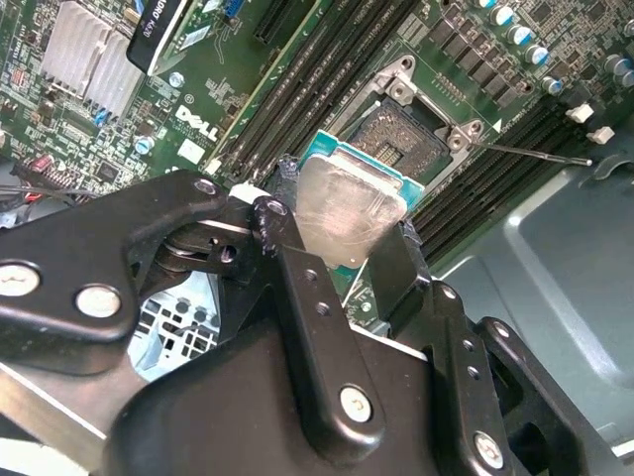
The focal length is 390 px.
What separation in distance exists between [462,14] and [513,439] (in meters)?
0.189

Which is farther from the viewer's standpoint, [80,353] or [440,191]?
[440,191]

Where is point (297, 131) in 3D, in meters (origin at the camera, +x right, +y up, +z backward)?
(-0.010, 0.060, -0.227)

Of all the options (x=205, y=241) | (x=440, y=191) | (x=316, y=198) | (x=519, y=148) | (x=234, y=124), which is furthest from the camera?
(x=440, y=191)

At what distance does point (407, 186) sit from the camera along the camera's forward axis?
143 mm

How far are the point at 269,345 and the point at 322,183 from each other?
0.255 ft

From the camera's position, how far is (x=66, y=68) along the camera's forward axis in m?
0.202

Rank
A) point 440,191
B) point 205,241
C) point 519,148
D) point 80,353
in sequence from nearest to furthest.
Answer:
point 80,353 → point 205,241 → point 519,148 → point 440,191

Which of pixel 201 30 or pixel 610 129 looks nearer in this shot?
pixel 201 30

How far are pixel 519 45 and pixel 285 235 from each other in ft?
0.584

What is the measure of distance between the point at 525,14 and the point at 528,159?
0.264 feet

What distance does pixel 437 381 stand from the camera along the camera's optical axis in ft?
0.274

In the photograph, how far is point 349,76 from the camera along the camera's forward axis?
8.27 inches

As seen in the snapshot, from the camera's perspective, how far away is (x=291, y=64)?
0.675 ft

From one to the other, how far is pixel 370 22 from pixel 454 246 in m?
0.153

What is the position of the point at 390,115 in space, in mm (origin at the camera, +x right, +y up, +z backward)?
(42, 67, -219)

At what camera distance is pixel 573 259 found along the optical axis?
208mm

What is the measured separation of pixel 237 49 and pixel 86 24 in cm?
7.3

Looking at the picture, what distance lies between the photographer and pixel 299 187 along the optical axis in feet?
0.460

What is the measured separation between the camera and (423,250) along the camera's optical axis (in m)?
0.275

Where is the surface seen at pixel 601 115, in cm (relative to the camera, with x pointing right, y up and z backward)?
(15.6, 6.5, -21.1)

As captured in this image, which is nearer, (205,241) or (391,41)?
(205,241)

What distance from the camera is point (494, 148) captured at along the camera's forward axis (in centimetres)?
22.8
